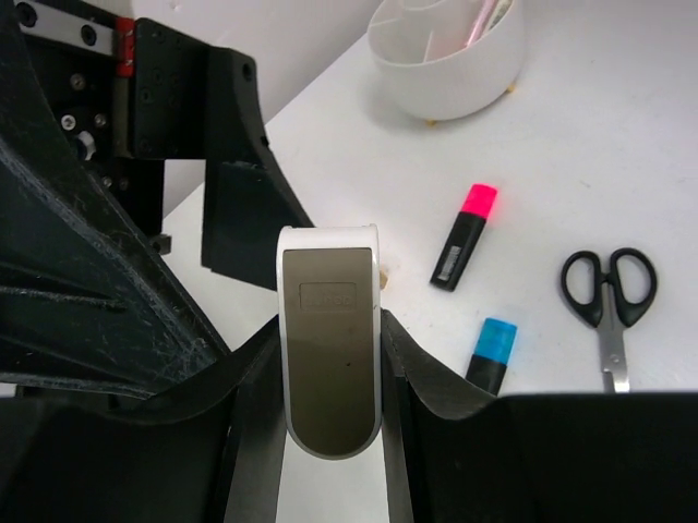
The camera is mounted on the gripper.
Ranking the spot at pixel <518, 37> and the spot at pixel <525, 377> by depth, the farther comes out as the spot at pixel <518, 37>.
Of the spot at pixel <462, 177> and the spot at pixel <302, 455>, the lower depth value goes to the spot at pixel <302, 455>.
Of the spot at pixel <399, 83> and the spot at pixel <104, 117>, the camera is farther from the spot at pixel <399, 83>.
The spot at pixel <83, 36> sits 14 centimetres from the camera.
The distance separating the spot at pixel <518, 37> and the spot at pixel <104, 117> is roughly 38 centimetres.
